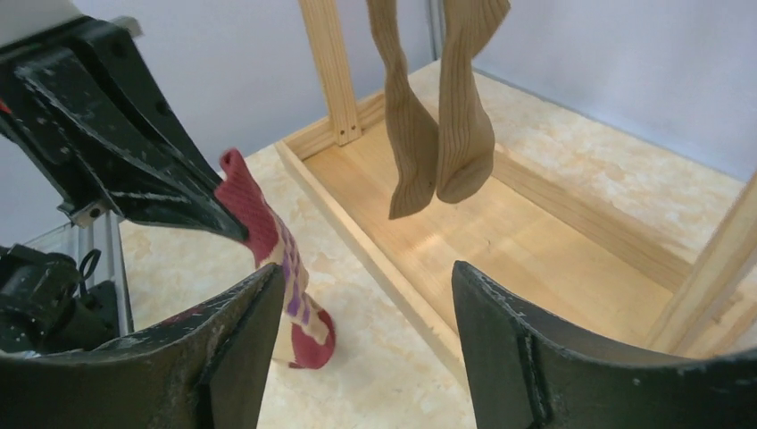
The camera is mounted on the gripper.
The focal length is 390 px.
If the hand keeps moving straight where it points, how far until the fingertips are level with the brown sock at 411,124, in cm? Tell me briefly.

Estimated 19.1 centimeters.

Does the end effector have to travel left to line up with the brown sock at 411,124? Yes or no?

No

